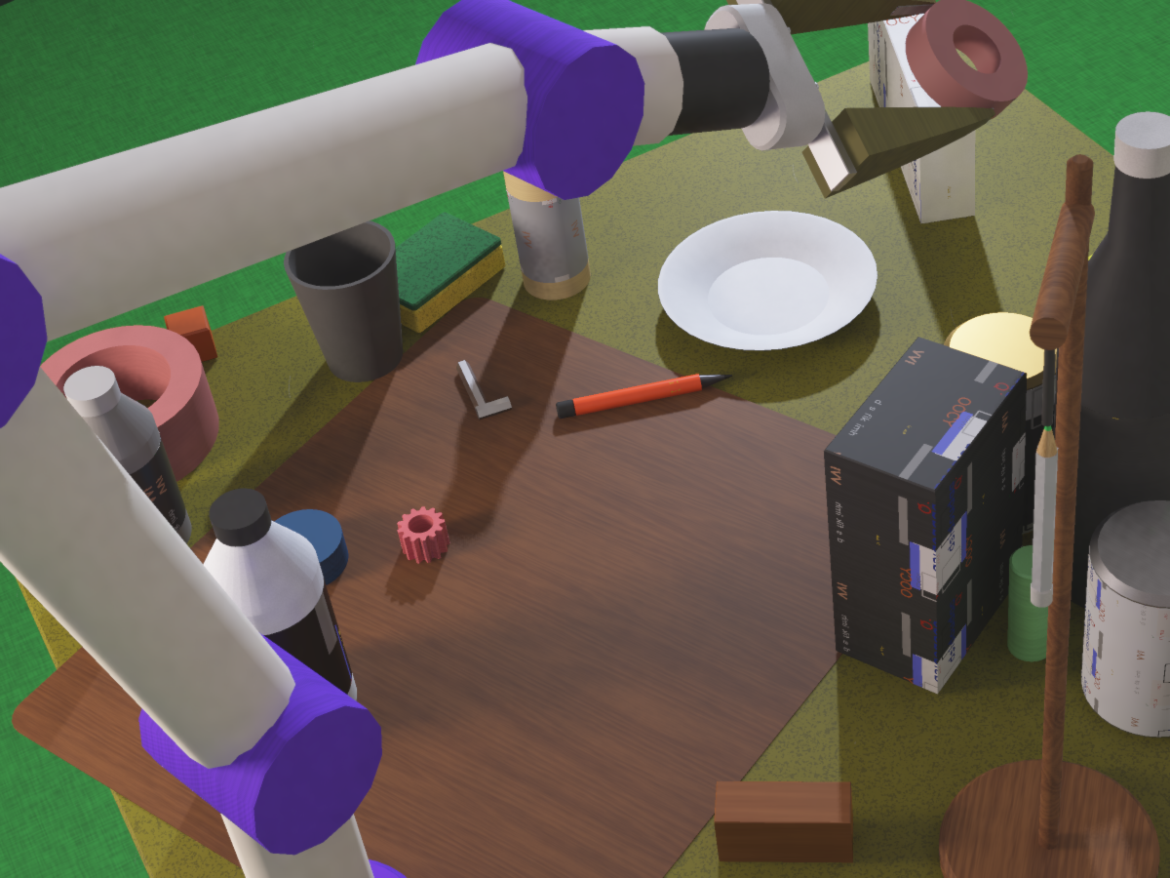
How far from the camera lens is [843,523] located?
110.9 centimetres

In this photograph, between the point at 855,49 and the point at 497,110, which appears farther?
the point at 855,49

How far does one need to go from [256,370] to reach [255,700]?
1.868 ft

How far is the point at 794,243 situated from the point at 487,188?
175.2 centimetres

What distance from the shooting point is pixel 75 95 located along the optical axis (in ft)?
11.416

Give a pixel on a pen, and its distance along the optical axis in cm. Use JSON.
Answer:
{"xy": [637, 394], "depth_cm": 134.9}

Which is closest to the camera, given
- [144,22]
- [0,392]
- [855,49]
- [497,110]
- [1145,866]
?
[0,392]

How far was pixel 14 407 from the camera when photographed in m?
0.709

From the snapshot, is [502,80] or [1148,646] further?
[1148,646]

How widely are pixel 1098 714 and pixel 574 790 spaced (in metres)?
0.281

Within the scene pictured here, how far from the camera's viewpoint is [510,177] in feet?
4.542

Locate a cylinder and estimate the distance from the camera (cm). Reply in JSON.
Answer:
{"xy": [1023, 613], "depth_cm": 113.9}

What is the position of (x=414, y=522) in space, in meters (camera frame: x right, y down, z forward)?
(-0.103, 0.050, 1.281)

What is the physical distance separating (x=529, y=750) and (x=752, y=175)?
0.528 metres

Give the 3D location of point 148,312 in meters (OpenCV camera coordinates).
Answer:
(-0.623, -0.180, 3.034)

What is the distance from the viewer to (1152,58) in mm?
3190

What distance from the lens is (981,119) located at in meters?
1.124

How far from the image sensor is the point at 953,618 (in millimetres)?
1136

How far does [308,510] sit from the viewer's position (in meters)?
1.292
